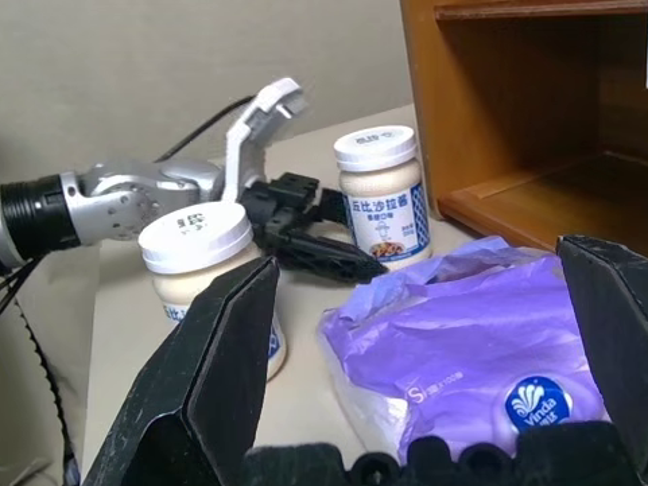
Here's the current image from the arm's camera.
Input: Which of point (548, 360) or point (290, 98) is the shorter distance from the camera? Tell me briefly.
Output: It looks like point (548, 360) is nearer.
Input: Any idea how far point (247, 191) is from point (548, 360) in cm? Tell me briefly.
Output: Best guess: 24.5 cm.
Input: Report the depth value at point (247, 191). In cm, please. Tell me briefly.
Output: It's about 37.4 cm away.
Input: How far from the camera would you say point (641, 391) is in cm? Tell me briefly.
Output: Point (641, 391) sits about 7.3 cm away.
